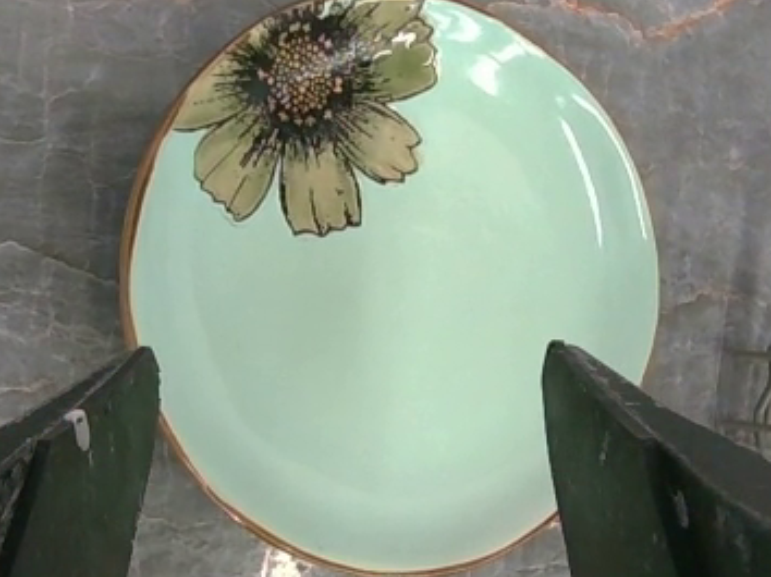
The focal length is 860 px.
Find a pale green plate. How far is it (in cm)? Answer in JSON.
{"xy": [386, 203], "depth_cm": 30.0}
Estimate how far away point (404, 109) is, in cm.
30.4
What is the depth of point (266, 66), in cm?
27.5
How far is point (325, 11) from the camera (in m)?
0.279
